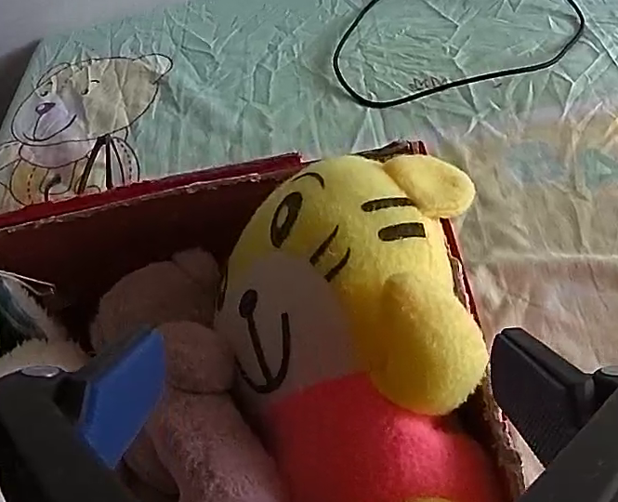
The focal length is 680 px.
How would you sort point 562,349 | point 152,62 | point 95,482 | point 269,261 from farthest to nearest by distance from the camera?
1. point 152,62
2. point 562,349
3. point 269,261
4. point 95,482

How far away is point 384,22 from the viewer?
1.897ft

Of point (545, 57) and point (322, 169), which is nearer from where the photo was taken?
point (322, 169)

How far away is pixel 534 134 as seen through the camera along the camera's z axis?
45.9 cm

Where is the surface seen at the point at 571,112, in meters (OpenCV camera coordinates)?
(0.188, -0.096, 0.466)

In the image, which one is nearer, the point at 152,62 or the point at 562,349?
the point at 562,349

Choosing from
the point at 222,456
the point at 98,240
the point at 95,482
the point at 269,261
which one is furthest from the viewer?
the point at 98,240

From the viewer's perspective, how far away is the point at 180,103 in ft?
1.81

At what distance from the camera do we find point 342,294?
0.22 metres

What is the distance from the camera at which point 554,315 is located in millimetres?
368

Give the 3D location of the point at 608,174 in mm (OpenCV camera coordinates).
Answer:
(195, -47, 423)

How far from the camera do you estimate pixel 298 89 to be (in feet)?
1.77

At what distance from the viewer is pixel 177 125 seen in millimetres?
535

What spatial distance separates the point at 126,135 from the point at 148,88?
0.06m

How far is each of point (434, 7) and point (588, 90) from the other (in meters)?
0.17

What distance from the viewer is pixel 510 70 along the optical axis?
0.47 metres

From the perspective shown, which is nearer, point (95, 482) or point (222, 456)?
point (95, 482)

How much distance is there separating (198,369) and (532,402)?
0.500 ft

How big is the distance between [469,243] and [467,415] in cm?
20.7

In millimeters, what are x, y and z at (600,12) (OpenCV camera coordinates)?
(253, -201, 536)

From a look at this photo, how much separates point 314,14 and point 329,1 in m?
0.03

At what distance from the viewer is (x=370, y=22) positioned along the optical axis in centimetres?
58.2

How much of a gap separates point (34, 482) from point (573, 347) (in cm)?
33.2
